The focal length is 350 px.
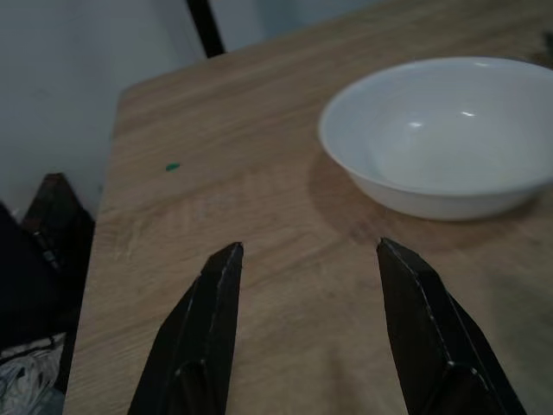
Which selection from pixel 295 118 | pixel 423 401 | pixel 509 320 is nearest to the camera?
pixel 423 401

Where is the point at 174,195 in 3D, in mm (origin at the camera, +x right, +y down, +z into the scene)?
(-94, -8, 310)

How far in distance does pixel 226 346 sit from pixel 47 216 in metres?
1.040

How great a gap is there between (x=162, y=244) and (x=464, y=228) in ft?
0.689

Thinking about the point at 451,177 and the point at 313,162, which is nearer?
the point at 451,177

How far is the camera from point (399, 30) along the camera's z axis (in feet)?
1.532

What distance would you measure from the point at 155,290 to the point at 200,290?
0.558 feet

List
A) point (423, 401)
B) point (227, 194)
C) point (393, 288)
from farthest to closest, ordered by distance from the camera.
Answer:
point (227, 194) > point (393, 288) > point (423, 401)

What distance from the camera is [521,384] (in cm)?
15.0

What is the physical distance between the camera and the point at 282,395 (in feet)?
0.555

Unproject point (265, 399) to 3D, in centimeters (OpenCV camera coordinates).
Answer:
(-0.7, 9.4, 17.0)

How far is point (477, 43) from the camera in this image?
0.390 metres

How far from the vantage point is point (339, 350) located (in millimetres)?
179

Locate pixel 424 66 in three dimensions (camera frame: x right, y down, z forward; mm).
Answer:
(113, -109, 277)

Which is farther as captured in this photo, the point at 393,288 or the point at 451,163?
the point at 451,163

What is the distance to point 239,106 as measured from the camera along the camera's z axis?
16.14 inches

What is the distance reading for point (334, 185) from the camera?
272 mm

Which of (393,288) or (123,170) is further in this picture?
(123,170)

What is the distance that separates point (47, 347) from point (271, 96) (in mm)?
1089

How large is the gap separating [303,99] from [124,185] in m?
0.206

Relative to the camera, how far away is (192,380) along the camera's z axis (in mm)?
66

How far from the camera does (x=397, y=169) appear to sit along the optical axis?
0.257m

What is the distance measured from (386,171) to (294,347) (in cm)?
14.1
